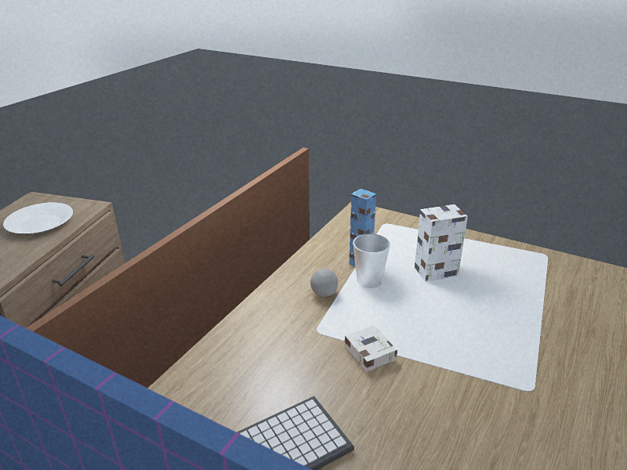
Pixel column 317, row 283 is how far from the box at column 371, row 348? ~0.23 metres
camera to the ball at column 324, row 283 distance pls ~1.25 metres
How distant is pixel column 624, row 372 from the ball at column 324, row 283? ~0.63 metres
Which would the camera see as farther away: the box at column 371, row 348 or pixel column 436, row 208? Pixel column 436, row 208
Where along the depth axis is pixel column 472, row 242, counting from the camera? ~1.49 metres
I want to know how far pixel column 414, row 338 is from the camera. ~1.16 metres
